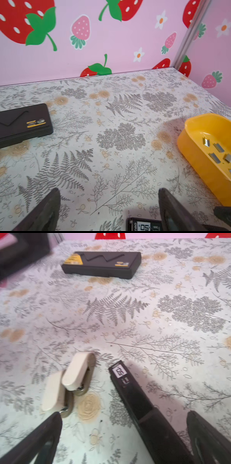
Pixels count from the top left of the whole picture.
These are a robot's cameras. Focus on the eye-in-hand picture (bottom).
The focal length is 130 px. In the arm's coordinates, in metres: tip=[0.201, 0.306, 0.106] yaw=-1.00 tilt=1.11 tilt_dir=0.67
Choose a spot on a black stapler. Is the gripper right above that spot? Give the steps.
Black stapler: at (128, 392)
Going straight down, the gripper lands at: (137, 430)
Gap right in the picture ≈ -0.003 m
Gap up in the picture ≈ 0.033 m
Picture right, in the arm's axes = (cos(yaw), sin(yaw)) = (cos(-1.00), sin(-1.00)) = (0.540, -0.841)
Picture up, in the arm's axes = (-sin(yaw), cos(yaw)) = (0.841, 0.540)
Move = gap right * picture right + gap up * picture up = -0.003 * (0.540, -0.841) + 0.033 * (0.841, 0.540) = (0.026, 0.020) m
Goal = tip + move = (0.201, 0.306) + (0.026, 0.020) = (0.227, 0.326) m
Distance to move = sqrt(0.026^2 + 0.020^2) = 0.033 m
Lined up (within 0.02 m)? 0.033 >= 0.02, so no
